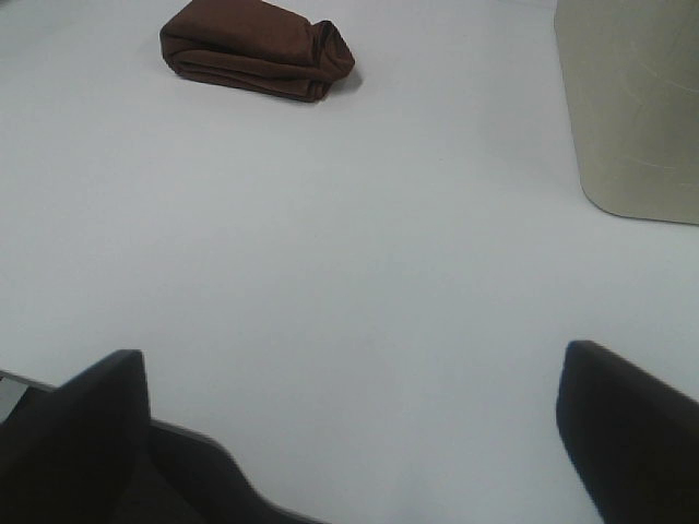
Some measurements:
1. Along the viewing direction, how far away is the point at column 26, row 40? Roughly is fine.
Around 0.59 meters
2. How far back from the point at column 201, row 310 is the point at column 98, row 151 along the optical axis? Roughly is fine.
Around 0.09 meters
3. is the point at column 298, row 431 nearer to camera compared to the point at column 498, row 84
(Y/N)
Y
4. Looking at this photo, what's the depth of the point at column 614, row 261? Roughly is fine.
Around 0.44 meters
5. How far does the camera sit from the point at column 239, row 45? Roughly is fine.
Around 0.52 meters
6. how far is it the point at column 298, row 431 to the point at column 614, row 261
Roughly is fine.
Around 0.28 meters
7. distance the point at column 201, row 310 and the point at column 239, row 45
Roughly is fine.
Around 0.27 meters
